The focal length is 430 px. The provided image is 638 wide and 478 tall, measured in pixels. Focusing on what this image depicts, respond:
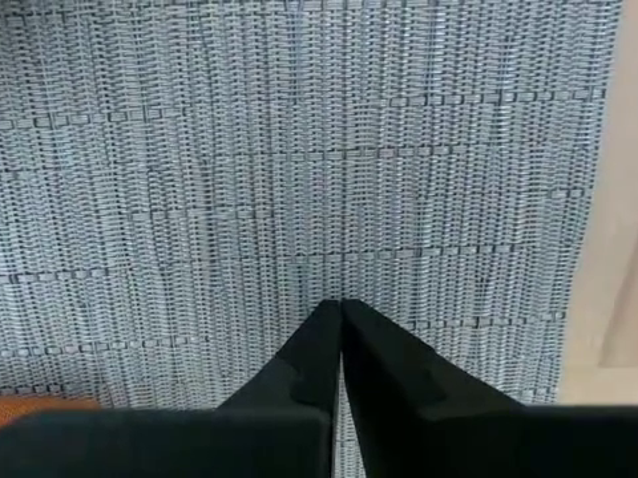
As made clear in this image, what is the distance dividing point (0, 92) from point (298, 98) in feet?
0.209

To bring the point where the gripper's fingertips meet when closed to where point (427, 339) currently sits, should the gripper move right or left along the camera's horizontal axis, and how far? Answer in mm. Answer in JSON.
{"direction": "right", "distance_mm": 23}

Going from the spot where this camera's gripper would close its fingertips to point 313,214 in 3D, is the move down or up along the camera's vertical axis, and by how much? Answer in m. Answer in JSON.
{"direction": "up", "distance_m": 0.026}

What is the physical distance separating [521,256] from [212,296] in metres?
0.078

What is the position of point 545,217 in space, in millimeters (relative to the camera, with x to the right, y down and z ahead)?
(56, -5, 108)

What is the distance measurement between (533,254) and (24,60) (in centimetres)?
12.5

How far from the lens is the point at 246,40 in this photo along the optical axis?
90 millimetres

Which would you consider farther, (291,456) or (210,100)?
(210,100)

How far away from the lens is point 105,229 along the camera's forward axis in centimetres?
9.9

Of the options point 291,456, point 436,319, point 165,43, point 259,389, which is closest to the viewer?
point 291,456

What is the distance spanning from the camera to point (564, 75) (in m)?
0.098

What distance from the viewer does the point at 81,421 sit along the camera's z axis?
3.3 cm

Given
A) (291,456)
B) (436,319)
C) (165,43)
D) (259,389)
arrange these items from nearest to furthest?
(291,456), (259,389), (165,43), (436,319)

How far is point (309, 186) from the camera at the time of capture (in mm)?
100

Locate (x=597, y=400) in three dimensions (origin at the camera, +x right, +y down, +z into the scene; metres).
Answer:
(0.080, 0.047, 0.126)

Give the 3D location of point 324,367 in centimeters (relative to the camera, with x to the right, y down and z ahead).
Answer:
(0.1, 2.0, 6.8)

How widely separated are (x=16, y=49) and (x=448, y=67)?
0.301 ft

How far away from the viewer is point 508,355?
0.389ft

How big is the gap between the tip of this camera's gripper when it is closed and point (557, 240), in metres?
0.058

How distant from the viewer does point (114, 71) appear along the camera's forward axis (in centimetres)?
8.9

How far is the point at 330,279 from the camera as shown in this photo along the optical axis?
107mm

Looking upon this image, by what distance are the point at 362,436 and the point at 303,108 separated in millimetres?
69

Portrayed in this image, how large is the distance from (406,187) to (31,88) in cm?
8.5

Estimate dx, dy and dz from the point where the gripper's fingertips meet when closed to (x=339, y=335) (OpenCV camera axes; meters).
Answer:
(-0.001, -0.002, -0.028)

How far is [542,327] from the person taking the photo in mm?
117

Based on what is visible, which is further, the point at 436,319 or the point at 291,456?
the point at 436,319

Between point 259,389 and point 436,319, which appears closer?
point 259,389
